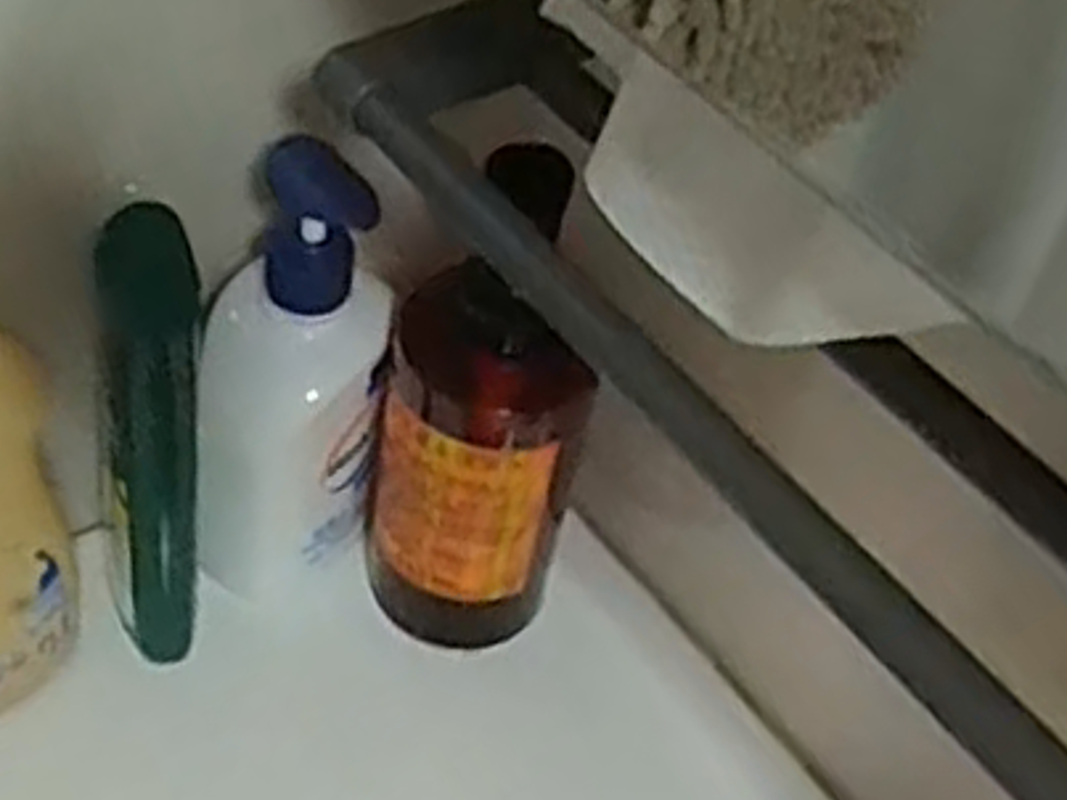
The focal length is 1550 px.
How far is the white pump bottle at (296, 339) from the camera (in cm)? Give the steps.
Endpoints: (324, 139), (251, 596)
Physical span ≈ 16.6 cm
Span in the image = √((324 − 251)² + (596 − 139)²) = 463 px
Depth = focal length × physical span ÷ span in the image = 1550 × 16.6 ÷ 463 = 55.6 cm
